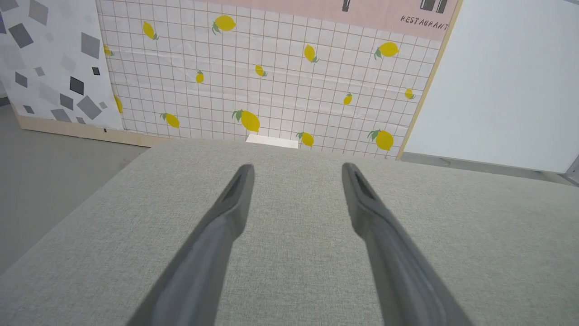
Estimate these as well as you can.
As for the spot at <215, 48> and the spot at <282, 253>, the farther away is the spot at <215, 48>.
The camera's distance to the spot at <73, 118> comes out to 0.994 m.
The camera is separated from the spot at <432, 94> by 1.032 m.
